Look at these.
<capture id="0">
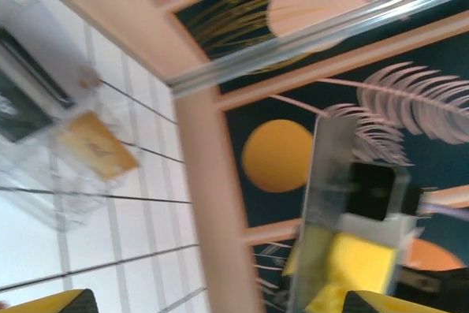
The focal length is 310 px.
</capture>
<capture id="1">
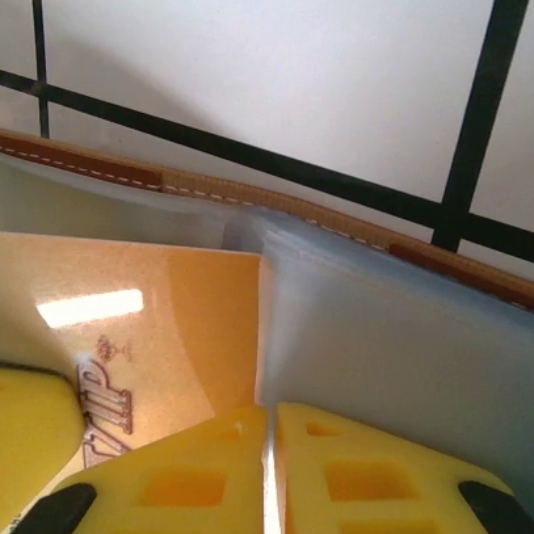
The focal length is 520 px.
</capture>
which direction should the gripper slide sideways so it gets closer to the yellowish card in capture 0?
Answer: left
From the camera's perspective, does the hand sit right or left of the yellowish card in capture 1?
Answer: right
